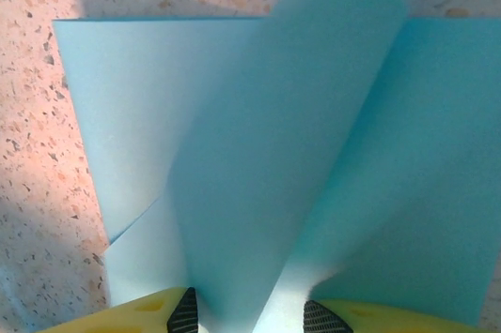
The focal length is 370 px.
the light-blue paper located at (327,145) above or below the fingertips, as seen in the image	above
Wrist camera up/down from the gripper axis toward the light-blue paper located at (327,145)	up
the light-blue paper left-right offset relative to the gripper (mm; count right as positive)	12
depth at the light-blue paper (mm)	70
